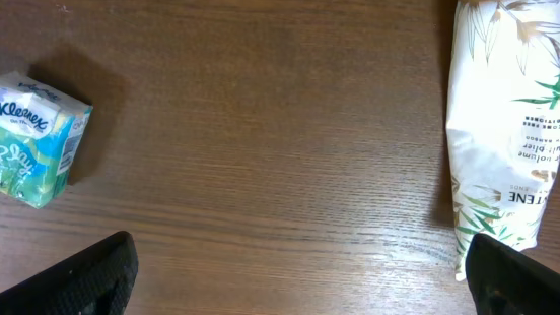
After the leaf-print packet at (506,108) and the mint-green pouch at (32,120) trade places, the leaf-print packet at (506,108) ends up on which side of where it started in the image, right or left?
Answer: left
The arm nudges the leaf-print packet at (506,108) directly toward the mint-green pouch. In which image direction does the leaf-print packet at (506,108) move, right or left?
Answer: left
